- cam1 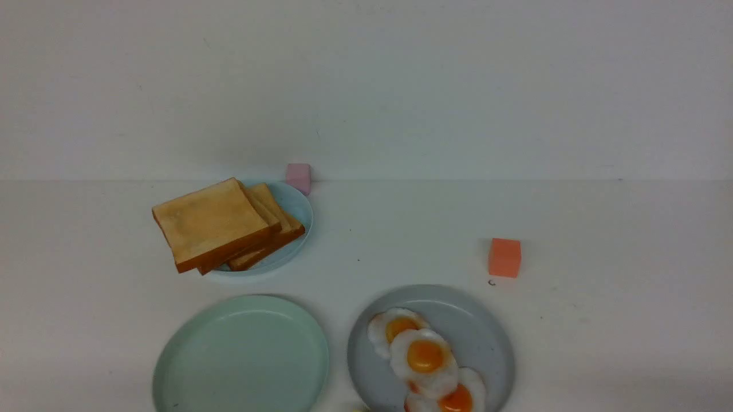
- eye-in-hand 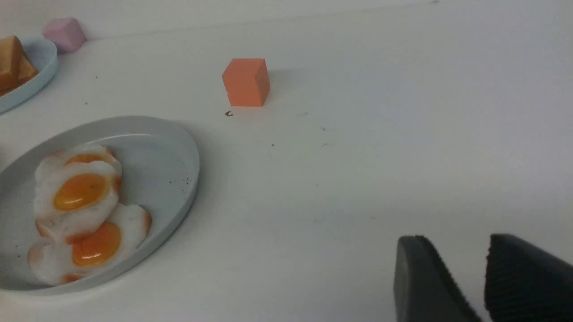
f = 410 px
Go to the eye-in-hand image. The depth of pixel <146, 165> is 14 inches.
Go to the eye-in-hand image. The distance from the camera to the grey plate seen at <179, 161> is 14 inches.
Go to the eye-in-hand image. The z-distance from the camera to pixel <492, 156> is 12 inches.
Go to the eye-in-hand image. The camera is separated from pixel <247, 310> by 10 inches.
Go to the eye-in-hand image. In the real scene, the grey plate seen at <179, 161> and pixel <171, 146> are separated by 1 inch, point to point.
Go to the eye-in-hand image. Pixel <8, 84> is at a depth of 19 inches.
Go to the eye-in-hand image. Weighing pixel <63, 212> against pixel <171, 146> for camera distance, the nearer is pixel <63, 212>.
